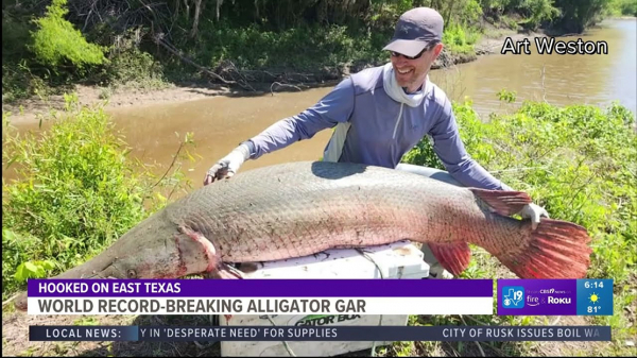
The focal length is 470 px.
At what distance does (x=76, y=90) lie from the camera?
1020 cm

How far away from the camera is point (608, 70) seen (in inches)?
664

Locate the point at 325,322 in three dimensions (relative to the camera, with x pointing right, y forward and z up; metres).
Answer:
(0.04, 2.40, -0.73)

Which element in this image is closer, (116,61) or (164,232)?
(164,232)

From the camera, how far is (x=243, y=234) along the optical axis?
99.0 inches

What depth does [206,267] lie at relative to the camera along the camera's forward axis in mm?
2473

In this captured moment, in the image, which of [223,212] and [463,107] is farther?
[463,107]

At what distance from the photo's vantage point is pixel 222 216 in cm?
253

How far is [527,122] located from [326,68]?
915 cm

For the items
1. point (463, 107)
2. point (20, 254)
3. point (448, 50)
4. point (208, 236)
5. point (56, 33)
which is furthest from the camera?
point (448, 50)

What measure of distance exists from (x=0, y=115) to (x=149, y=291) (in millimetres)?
1485

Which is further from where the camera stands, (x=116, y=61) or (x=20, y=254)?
(x=116, y=61)

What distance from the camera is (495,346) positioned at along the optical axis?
2764 mm

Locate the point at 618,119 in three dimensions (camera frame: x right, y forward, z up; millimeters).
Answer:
(4811, 7559, 954)

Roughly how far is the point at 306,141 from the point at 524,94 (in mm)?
8022

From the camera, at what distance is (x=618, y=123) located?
23.5 ft

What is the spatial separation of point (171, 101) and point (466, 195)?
359 inches

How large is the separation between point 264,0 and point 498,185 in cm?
1393

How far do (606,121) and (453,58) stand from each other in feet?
39.1

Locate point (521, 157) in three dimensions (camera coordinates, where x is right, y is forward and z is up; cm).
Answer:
(230, 534, 24)

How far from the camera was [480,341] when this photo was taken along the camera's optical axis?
9.12 ft

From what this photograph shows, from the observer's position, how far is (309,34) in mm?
15961

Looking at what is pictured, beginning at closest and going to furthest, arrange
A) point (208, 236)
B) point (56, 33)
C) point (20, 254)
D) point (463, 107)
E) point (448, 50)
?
point (208, 236)
point (20, 254)
point (463, 107)
point (56, 33)
point (448, 50)
